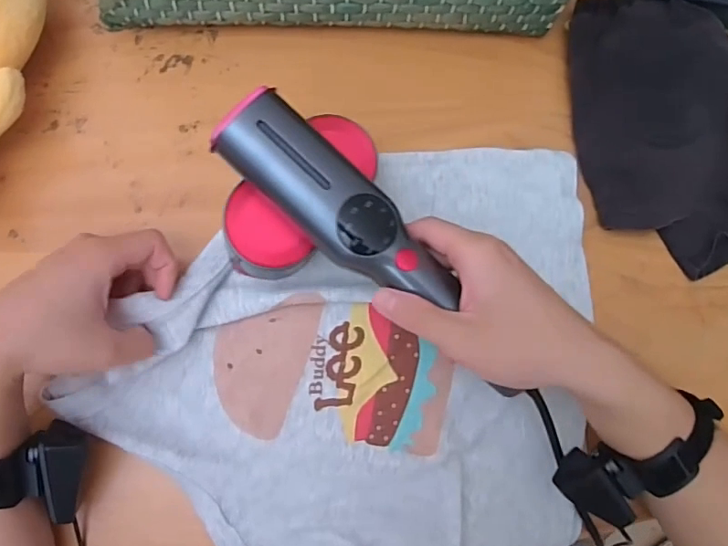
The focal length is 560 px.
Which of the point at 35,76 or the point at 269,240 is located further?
the point at 35,76

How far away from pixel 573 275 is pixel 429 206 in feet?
0.397

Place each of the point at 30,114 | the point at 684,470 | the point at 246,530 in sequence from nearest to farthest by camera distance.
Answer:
1. the point at 684,470
2. the point at 246,530
3. the point at 30,114

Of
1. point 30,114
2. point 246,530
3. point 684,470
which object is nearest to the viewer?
point 684,470

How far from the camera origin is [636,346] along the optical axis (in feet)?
1.294

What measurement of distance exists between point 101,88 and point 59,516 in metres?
0.332

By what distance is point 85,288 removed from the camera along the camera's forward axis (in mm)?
298

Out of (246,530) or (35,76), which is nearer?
(246,530)

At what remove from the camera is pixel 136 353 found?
32.6 centimetres

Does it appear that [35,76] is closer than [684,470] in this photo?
No

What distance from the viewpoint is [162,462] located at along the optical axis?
0.340m

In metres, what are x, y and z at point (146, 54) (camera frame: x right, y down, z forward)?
(-0.184, -0.181, 0.419)

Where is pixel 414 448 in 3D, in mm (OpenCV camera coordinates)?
(34, 119, 367)

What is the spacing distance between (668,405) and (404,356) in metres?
0.178

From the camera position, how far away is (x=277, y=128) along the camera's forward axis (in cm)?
31.3

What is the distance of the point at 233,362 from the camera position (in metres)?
0.372

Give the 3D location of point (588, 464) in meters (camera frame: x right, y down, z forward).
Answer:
(0.136, 0.119, 0.310)

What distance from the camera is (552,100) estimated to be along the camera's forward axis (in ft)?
1.457

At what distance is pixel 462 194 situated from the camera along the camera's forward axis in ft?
1.348

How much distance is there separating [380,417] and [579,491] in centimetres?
14.1

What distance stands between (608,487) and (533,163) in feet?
0.794

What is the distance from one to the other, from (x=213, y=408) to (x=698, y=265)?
1.300 ft

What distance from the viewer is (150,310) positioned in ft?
1.125
